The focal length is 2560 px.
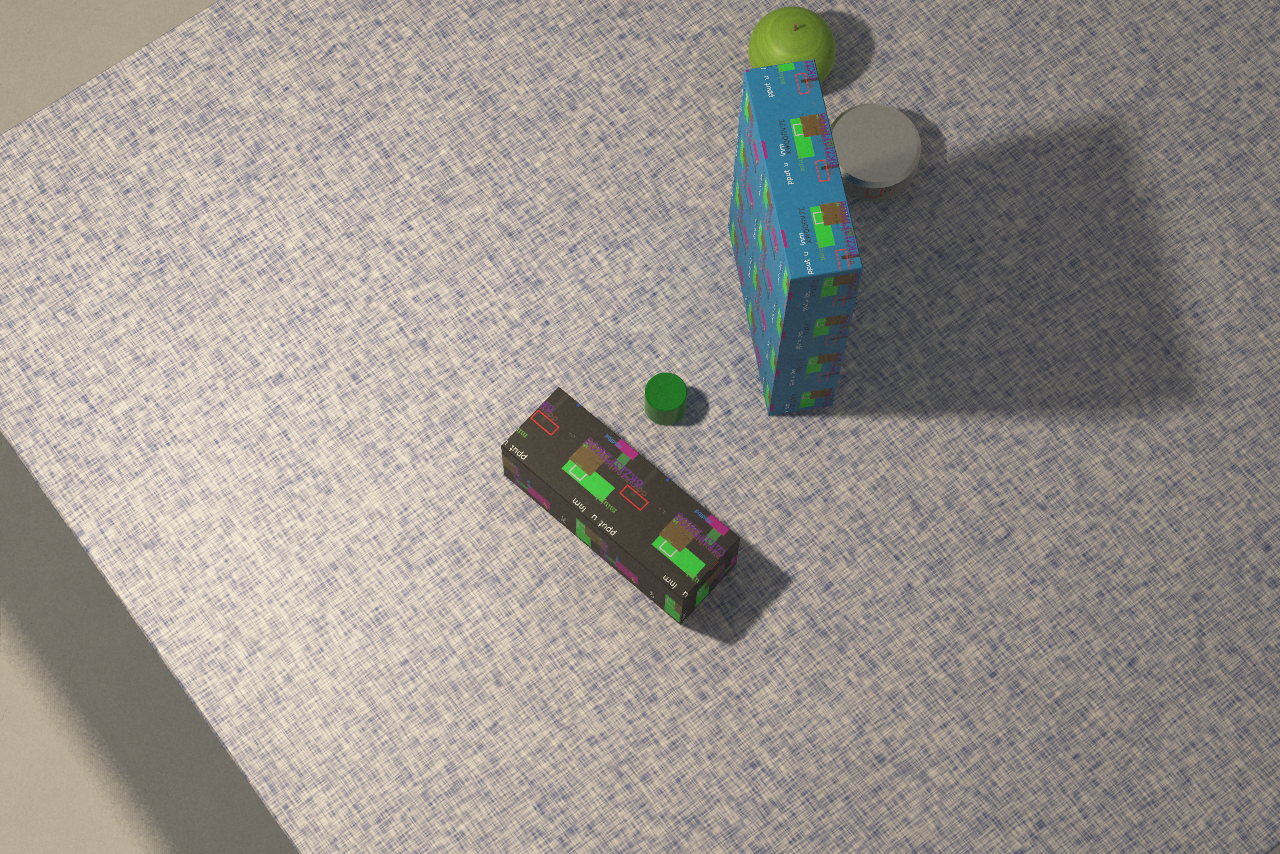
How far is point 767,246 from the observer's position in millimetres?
2050

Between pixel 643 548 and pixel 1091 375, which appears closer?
pixel 643 548

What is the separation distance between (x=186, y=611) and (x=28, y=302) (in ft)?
1.06

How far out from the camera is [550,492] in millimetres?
2127

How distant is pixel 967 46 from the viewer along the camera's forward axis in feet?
7.72

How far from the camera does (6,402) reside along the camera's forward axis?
221.4 cm

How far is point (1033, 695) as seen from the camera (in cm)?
213.0

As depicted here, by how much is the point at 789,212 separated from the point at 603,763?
0.48m

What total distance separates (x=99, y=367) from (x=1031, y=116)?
86.4cm

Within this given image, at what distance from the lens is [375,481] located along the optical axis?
7.191ft

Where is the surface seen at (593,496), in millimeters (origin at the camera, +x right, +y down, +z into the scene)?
(-38, 57, 2114)

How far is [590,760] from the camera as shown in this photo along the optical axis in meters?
2.10

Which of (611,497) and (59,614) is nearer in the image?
(611,497)

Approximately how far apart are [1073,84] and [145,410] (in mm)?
886

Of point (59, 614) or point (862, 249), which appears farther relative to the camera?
point (59, 614)

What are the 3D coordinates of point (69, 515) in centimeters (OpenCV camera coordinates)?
(-48.5, 7.5, 217.7)

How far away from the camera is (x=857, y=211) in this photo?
2291mm
